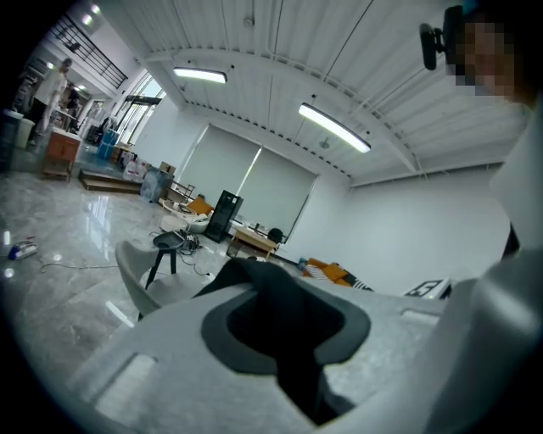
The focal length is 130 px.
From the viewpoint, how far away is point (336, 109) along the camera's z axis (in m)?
1.53

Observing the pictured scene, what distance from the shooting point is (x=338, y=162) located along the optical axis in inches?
117.14

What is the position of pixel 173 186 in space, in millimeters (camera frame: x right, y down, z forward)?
(-2890, -811, 2912)

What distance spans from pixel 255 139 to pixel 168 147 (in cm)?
254.5

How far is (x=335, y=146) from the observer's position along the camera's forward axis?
2421 mm

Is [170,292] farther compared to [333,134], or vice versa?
[333,134]

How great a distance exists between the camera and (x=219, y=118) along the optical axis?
281.9 centimetres

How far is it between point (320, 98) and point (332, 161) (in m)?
1.82

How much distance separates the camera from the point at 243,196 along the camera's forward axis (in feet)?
10.81

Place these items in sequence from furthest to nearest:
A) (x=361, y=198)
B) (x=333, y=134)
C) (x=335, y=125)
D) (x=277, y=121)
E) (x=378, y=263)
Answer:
(x=361, y=198), (x=277, y=121), (x=333, y=134), (x=378, y=263), (x=335, y=125)

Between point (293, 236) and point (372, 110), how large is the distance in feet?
10.07

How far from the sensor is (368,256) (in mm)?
2058

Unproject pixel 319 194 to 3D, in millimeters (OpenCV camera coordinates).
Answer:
(1112, -568, 3366)

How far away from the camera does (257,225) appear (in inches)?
132.92

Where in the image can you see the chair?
(139, 272)

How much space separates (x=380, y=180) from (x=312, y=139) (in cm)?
174.5

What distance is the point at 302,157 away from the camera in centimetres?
317.0
